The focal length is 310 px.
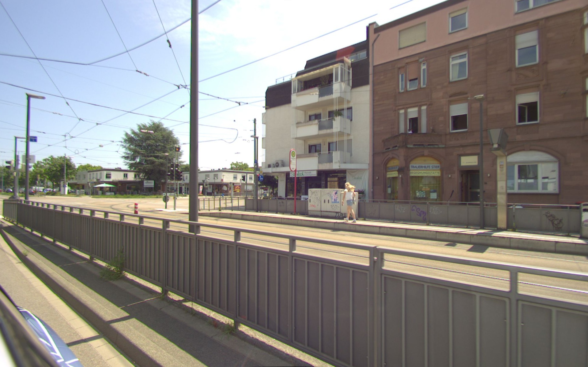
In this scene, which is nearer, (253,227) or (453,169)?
(253,227)

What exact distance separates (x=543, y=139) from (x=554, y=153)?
90cm

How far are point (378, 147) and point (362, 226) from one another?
13.8 metres

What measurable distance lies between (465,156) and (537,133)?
3.89 m

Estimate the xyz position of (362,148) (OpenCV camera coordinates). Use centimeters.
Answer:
(602, -275, 2517)

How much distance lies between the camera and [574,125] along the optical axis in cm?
1666

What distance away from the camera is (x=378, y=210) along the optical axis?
13.9 metres

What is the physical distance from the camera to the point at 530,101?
22.0 metres

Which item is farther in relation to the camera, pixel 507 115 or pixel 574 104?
pixel 507 115

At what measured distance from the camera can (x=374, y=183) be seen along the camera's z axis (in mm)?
24434

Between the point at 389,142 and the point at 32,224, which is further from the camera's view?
the point at 389,142

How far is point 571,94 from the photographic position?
16811 millimetres

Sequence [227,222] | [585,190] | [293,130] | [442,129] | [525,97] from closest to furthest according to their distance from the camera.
1. [227,222]
2. [585,190]
3. [525,97]
4. [442,129]
5. [293,130]

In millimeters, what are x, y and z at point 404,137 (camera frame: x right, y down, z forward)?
(7981, -3011, 21178)

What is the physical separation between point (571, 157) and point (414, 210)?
11.3 metres

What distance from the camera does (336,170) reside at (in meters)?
26.9

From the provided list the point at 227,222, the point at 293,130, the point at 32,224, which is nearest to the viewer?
the point at 32,224

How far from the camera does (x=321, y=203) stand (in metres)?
15.5

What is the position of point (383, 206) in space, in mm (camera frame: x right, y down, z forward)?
(4235, 1053, 13688)

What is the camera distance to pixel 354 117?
25.7 metres

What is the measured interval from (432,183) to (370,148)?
17.9 feet

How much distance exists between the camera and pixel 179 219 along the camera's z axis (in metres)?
15.4

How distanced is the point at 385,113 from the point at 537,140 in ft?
31.8
